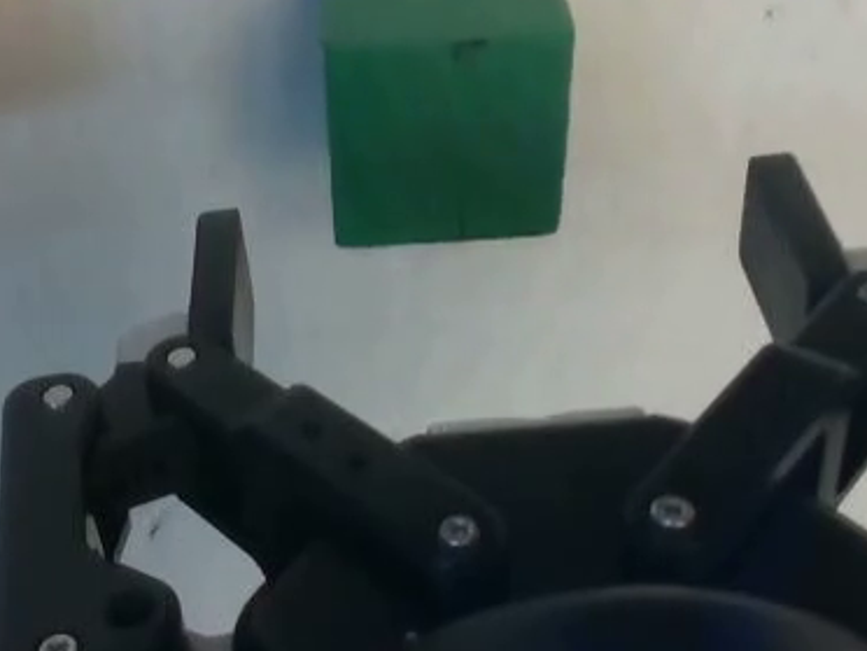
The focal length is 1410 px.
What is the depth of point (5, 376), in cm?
39.6
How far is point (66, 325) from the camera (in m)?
0.384
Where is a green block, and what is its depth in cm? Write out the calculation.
Position in the image: (446, 24)
Edges: (327, 92), (569, 76)
Span in the image = √((569 - 327)² + (92 - 76)²) = 243 px
Actual span ≈ 4.8 cm
Depth = focal length · actual span / span in the image = 1410 · 4.8 / 243 = 27.9 cm
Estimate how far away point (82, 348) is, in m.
0.389
